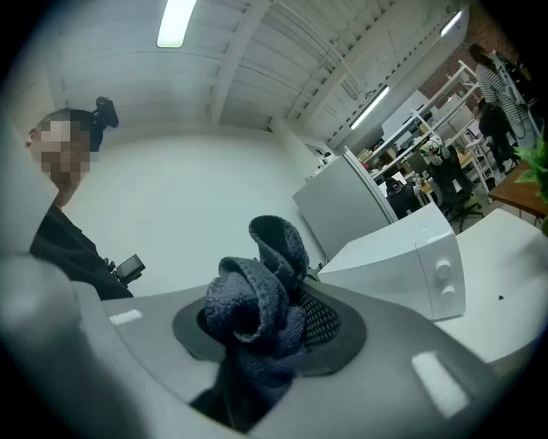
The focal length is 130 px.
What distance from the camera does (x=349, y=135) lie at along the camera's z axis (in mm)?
2858

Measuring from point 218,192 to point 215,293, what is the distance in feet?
3.11

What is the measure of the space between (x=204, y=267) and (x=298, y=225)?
0.80 metres

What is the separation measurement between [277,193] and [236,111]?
51.32 inches

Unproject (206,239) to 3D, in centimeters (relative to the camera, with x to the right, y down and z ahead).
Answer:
(-39.8, 14.0, 72.3)

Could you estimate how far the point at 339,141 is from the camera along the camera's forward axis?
9.606 feet

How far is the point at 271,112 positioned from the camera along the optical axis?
5.462 feet

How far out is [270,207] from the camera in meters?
1.06

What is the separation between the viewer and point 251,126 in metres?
1.74

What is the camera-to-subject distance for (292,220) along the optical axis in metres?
1.11

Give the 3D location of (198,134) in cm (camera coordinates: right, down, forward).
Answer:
(-77.0, -84.7, 109.4)

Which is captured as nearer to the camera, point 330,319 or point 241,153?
point 330,319

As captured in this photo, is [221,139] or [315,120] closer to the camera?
[221,139]

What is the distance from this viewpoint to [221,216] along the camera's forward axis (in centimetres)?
83.6

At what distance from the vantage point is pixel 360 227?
29.97 inches

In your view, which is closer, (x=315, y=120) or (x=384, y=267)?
(x=384, y=267)

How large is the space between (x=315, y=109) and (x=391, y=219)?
2.08m

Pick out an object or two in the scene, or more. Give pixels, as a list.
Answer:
- microwave (402, 262)
- bunched cloth (256, 300)
